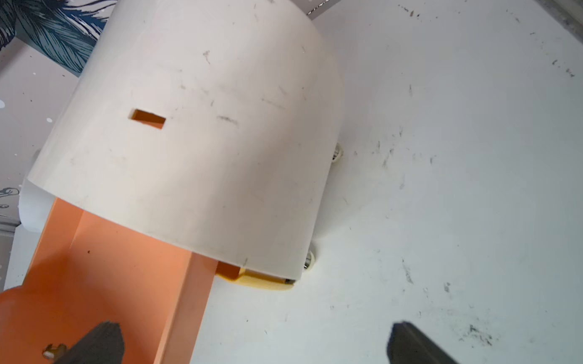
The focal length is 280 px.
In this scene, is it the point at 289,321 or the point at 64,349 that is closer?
the point at 64,349

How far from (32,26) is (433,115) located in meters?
0.580

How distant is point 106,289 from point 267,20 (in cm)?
23.1

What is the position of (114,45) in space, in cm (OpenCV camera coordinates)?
(-12.1, -8.7, 17.6)

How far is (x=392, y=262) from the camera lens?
0.309m

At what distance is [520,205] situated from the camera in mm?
284

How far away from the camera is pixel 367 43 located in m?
0.399

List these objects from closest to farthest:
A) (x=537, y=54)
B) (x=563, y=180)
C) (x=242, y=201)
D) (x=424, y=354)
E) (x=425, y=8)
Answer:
(x=424, y=354) < (x=242, y=201) < (x=563, y=180) < (x=537, y=54) < (x=425, y=8)

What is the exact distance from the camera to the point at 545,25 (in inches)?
12.54

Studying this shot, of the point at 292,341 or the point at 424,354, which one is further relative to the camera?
the point at 292,341

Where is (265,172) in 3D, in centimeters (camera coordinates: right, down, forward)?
(-1.8, -0.6, 17.9)

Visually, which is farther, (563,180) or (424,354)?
(563,180)

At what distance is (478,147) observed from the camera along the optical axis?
0.310 m

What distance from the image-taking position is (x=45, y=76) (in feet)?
1.467

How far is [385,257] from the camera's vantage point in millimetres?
313

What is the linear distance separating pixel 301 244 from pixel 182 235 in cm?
10.2

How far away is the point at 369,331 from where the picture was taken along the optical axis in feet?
0.978

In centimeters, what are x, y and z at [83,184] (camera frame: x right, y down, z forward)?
(-11.7, 0.2, 14.4)

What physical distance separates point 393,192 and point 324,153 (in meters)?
0.125

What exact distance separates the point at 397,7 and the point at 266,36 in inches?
11.68

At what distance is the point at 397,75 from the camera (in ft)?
1.205

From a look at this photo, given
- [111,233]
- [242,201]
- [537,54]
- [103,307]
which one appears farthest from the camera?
[537,54]

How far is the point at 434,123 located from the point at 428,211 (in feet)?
0.303
